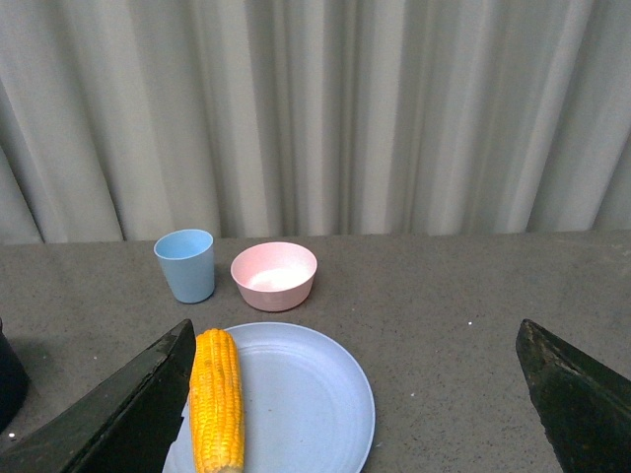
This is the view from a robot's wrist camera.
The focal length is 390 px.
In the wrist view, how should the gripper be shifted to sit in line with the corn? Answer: 9.8 centimetres left, 22.8 centimetres down
